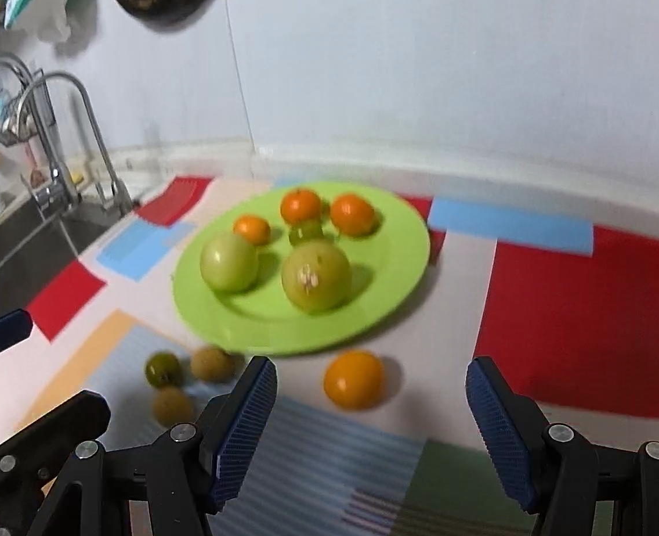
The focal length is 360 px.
estimated depth of the spot at (151,385):
0.232 m
the spot at (448,490) ↔ the spot at (172,94) distance:
0.544 m
depth at the spot at (389,196):
0.339 m
farther object (the spot at (172,94) | the spot at (348,327)):
The spot at (172,94)
